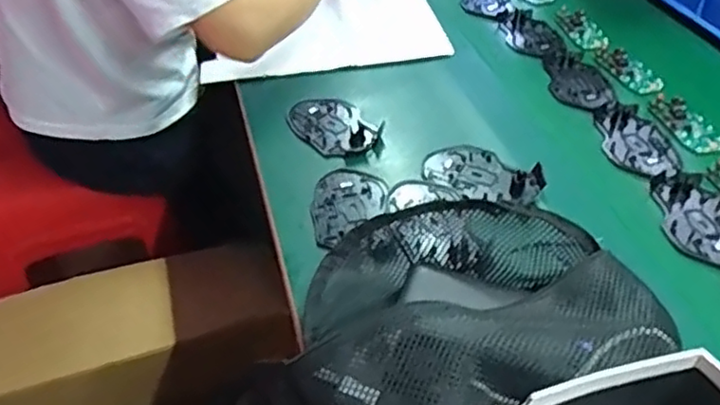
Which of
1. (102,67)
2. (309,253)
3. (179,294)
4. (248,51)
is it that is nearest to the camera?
(309,253)

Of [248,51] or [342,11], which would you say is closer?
[248,51]

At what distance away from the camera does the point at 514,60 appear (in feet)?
2.660

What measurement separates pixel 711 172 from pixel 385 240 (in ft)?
1.102

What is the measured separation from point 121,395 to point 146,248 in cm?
24.4

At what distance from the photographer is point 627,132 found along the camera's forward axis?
0.693 meters

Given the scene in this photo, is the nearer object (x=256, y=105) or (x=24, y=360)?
(x=256, y=105)

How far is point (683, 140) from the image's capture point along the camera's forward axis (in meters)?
0.680

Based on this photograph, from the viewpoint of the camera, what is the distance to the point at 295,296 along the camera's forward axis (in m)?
0.545

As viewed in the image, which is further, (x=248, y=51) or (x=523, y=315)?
(x=248, y=51)

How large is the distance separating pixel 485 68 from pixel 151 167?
0.494 m

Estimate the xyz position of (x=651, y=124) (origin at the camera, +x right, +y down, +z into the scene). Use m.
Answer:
(0.316, -0.085, 0.699)

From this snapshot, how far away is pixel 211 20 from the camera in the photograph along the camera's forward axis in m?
0.681

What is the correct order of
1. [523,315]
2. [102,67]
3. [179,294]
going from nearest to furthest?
1. [523,315]
2. [102,67]
3. [179,294]

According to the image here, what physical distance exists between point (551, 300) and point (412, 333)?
112mm

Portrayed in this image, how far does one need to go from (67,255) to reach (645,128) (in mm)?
850

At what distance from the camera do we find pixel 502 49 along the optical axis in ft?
2.717

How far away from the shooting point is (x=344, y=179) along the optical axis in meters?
0.635

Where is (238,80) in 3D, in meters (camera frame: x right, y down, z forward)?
(-0.147, -0.149, 0.784)

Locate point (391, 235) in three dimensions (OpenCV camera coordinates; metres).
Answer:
(0.027, 0.028, 0.574)

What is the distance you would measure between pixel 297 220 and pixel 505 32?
439mm

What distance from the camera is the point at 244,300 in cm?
90.2

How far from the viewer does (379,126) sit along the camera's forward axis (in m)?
0.703
